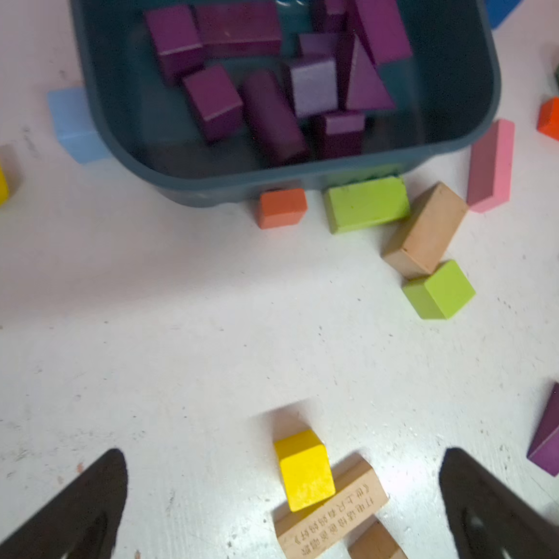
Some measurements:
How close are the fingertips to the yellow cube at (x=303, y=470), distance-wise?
roughly 11.2 cm
